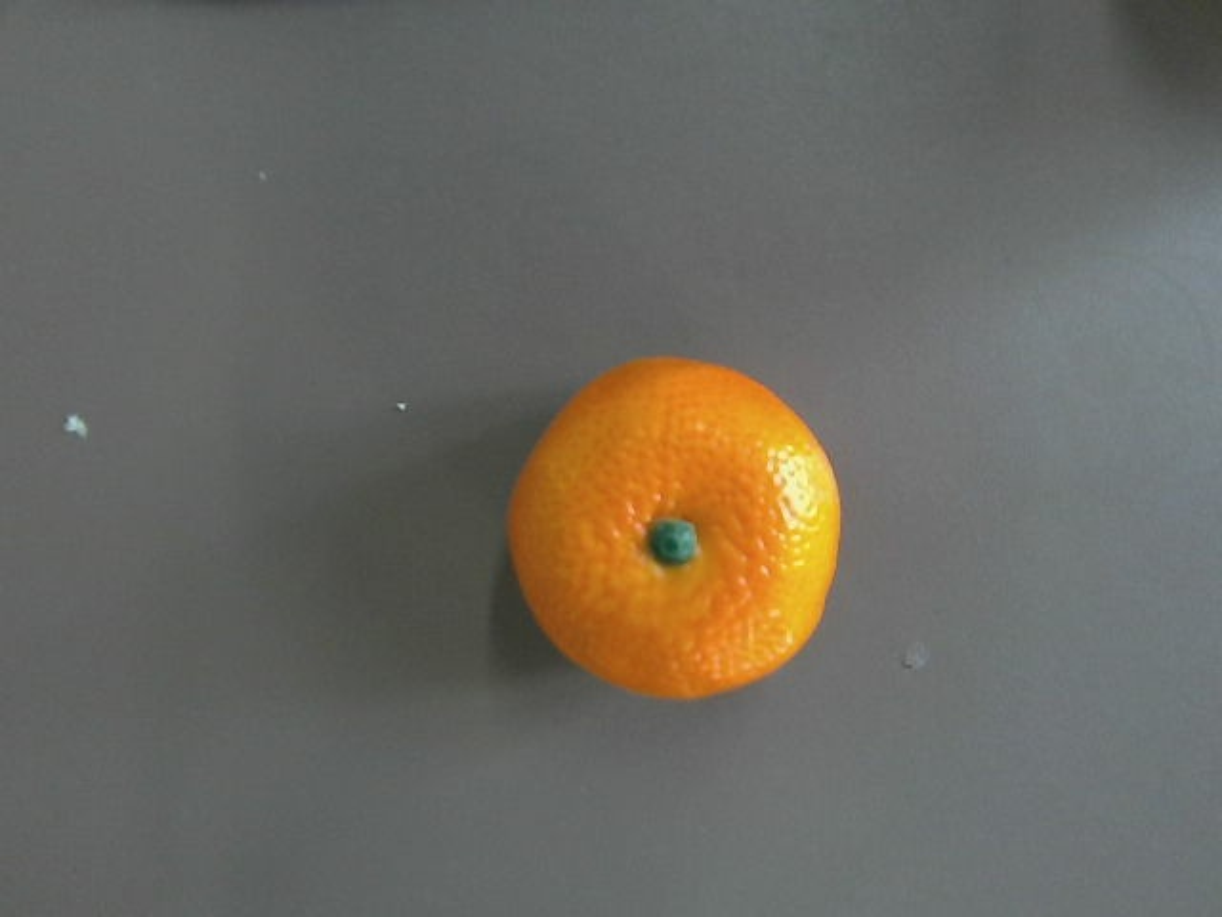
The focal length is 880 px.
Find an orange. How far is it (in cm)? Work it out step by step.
Position in the image: (676, 501)
Opposite edges: (604, 677), (752, 381)
Span in the image = √((752 - 604)² + (677 - 381)²) = 331 px
Real span ≈ 6.5 cm
Distance from the camera = focal length · real span / span in the image = 880 · 6.5 / 331 = 17.3 cm
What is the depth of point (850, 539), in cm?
21.9
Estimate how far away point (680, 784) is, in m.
0.219
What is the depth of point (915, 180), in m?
0.219
